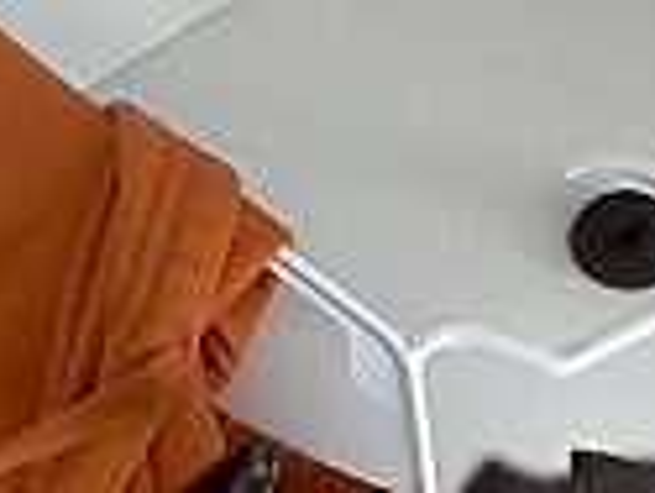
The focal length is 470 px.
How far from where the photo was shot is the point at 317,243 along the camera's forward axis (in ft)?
0.84

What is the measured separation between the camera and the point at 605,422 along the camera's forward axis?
0.21 metres

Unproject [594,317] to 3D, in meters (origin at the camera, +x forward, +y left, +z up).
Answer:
(0.224, -0.129, -0.034)

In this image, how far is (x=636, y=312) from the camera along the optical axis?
22.1 cm

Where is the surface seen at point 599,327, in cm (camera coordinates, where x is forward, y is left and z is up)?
(22.3, -13.1, -3.9)

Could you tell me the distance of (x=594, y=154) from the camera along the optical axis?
0.24 metres

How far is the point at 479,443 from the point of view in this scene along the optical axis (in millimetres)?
216

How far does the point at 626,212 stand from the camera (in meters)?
0.23

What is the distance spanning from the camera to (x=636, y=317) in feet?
0.72

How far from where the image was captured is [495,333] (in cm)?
22.8

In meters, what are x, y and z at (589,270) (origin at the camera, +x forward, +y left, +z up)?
(0.230, -0.129, -0.012)

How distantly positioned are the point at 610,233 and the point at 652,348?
0.06m

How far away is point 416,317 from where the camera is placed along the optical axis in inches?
9.34
